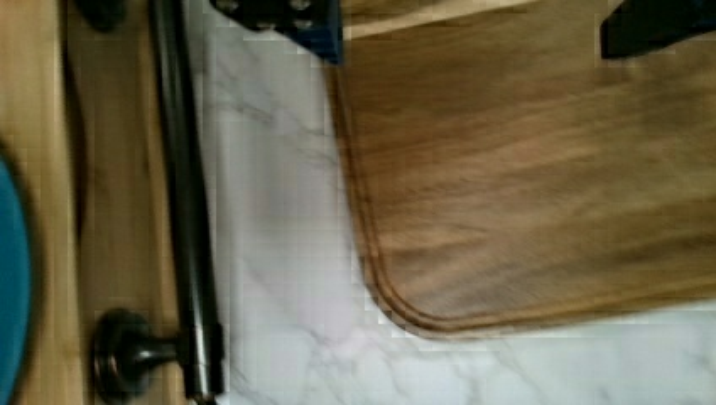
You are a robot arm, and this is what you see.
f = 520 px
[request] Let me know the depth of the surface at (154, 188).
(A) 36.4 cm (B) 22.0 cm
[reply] A
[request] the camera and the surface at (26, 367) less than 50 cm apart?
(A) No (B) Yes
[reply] B
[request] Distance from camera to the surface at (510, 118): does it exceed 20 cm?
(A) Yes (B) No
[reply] A
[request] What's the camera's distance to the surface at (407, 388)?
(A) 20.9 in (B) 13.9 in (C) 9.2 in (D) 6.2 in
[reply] B
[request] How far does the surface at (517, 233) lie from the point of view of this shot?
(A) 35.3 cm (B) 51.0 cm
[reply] A
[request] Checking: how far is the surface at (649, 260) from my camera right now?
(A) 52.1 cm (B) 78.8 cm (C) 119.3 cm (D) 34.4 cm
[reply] D
